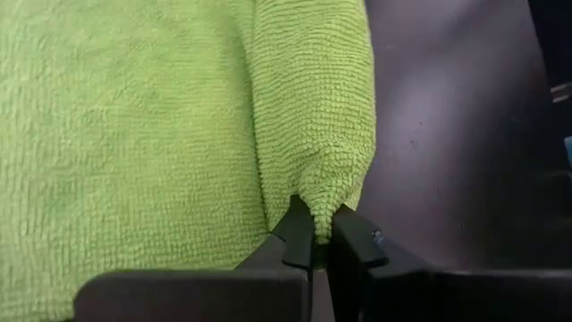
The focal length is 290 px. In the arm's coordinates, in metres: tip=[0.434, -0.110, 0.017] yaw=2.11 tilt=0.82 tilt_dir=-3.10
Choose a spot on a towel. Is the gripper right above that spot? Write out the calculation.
Towel: pixel (188, 104)
Where the gripper would land: (289, 221)
Offset right in the picture ≈ -0.049 m
Offset up in the picture ≈ 0.045 m
Picture right, in the arm's axes = (cos(yaw), sin(yaw)) = (cos(2.11), sin(2.11)) = (-0.513, 0.858)
Picture up, in the arm's axes = (-sin(yaw), cos(yaw)) = (-0.858, -0.513)
Move = offset right · picture right + offset up · picture up = -0.049 · (-0.513, 0.858) + 0.045 · (-0.858, -0.513) = (-0.013, -0.065) m
Target = tip + move = (0.434, -0.110) + (-0.013, -0.065) = (0.421, -0.175) m
Length of the move = √((-0.013)² + (-0.065)²) = 0.066 m
Lined up (within 0.02 m)? 0.066 ≥ 0.02, so no
